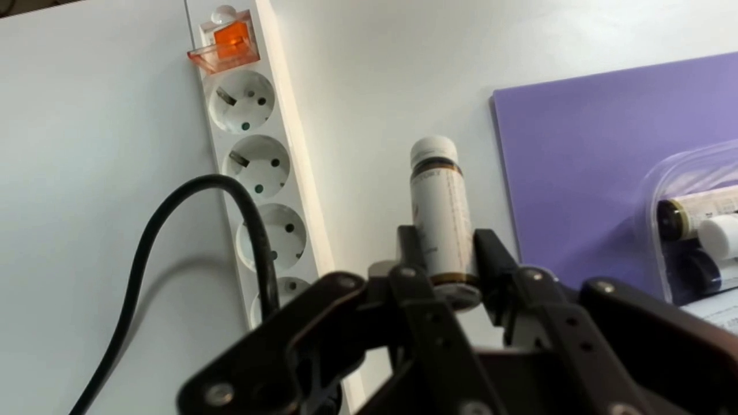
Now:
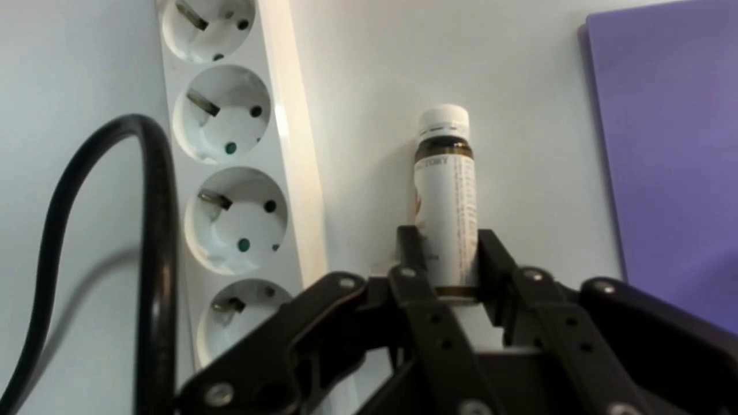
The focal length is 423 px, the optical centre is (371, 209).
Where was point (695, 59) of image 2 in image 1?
[562, 120]
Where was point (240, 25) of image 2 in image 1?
[259, 101]
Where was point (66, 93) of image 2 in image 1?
[121, 148]
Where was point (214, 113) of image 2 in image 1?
[245, 164]
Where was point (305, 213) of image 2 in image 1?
[315, 231]
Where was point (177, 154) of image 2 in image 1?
[226, 196]
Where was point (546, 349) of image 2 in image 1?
on the gripper
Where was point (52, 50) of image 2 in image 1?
[106, 114]
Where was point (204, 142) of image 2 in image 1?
hidden
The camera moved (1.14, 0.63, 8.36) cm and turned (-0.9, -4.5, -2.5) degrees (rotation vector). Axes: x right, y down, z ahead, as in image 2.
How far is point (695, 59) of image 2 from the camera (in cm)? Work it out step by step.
Same point in image 1: (562, 120)
Lens distortion: small
Without the rotation = (562, 120) rotated by (0.9, 4.5, 2.5) degrees = (608, 119)
Disparity in x = 608 − 695 = -87 px
Pixels from centre = 608 − 371 = 237 px
Depth = (focal length × move right − pixels from centre × move ahead) / disparity = (423 × 1.14 − 237 × 8.36) / (-87) = (482.22 − 1981.32) / (-87) = -1499.1 / (-87) = 17.2 cm
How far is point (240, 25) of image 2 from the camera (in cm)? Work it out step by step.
Same point in image 1: (259, 101)
Lens distortion: small
Without the rotation = (259, 101) rotated by (0.9, 4.5, 2.5) degrees = (298, 92)
Disparity in y = 92 − 25 = 67 px
Pixels from centre = 92 − 209 = -117 px
Depth = (focal length × move down − pixels from centre × move ahead) / disparity = (423 × 0.63 − (-117) × 8.36) / 67 = (266.49 − (-978.12)) / 67 = 1244.61 / 67 = 18.6 cm
